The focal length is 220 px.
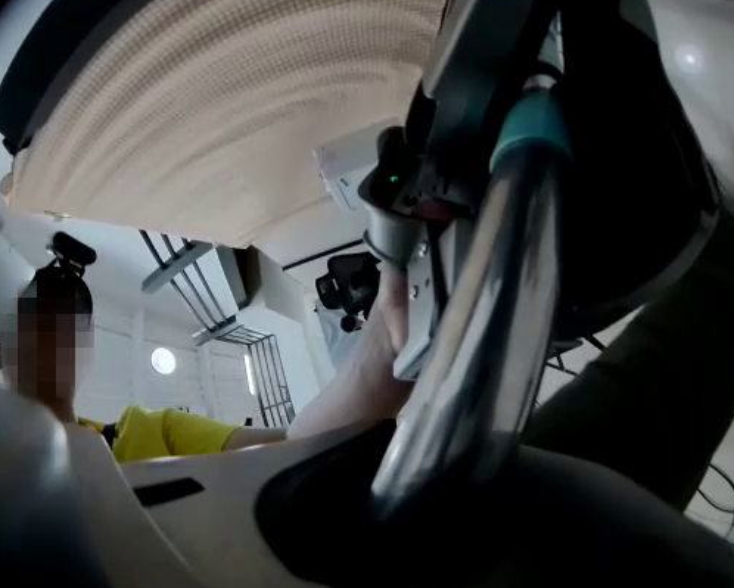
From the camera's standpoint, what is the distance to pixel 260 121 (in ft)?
2.58

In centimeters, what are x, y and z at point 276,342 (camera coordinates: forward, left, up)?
(418.1, 176.8, -91.6)

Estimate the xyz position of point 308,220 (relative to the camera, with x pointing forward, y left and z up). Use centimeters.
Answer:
(191.3, 51.3, 64.1)

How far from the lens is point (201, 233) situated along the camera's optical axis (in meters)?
1.40

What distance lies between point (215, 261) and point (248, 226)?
37.88 inches

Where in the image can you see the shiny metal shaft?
(475, 319)

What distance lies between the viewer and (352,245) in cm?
270.8

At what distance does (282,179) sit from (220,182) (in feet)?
1.18

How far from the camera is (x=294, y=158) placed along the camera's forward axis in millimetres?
1125

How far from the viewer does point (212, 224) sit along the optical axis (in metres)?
1.38

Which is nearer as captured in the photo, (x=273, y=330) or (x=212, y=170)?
(x=212, y=170)

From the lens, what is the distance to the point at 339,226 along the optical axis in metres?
2.21

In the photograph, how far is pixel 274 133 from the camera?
89.4 cm

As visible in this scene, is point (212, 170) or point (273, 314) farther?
point (273, 314)

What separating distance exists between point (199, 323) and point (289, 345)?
1.57m

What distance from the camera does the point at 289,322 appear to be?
12.630ft

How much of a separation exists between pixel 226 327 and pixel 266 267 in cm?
117.6

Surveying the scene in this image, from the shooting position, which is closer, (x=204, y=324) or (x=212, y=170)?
(x=212, y=170)
